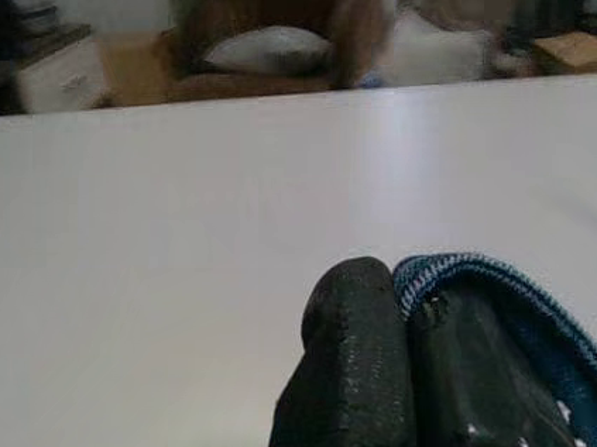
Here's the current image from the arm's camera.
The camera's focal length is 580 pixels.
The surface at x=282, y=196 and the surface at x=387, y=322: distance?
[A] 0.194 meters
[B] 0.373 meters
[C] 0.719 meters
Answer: [B]
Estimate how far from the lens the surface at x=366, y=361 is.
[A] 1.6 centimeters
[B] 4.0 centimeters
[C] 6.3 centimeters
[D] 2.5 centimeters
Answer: [C]
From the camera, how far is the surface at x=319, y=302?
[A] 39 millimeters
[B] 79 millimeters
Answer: [B]
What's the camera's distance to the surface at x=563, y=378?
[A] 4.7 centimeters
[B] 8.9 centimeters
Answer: [B]
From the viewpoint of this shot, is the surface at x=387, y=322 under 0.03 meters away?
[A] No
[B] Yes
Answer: [A]
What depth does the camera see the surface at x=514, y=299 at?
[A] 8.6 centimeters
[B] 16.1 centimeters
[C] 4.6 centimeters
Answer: [A]
